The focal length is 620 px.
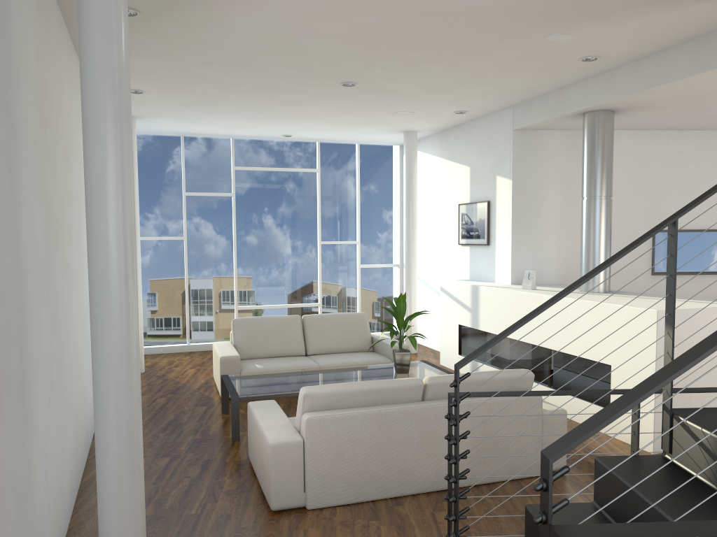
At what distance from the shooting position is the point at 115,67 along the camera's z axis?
1.91 meters

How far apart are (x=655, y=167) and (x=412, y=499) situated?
158 inches

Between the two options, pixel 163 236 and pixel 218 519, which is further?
pixel 163 236

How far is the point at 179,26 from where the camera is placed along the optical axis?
10.9 ft

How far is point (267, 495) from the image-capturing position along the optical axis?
2.93 meters

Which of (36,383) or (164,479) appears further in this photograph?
(164,479)

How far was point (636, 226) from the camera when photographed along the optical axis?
5.53 m

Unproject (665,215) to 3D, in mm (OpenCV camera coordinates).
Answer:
(2738, -623, 5536)

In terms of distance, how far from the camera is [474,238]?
606 cm

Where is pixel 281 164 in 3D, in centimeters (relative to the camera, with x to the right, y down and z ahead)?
(-90, -140, 725)

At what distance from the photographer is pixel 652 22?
3308 mm

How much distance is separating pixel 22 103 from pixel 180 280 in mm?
5065

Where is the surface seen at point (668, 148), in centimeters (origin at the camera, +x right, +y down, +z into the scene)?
(274, -121, 549)

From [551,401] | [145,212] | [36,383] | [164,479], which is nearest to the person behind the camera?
[36,383]

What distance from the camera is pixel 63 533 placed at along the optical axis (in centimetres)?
260

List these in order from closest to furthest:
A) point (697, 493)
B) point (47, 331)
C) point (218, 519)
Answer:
1. point (697, 493)
2. point (47, 331)
3. point (218, 519)

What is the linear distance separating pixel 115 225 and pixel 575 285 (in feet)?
4.94

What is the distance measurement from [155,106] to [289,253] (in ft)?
8.28

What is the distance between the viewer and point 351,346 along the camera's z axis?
567cm

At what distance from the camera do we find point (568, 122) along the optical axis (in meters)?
5.08

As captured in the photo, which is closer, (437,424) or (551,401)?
(437,424)

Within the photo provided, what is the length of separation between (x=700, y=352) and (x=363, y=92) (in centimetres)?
403

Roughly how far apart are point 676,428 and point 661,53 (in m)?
2.70
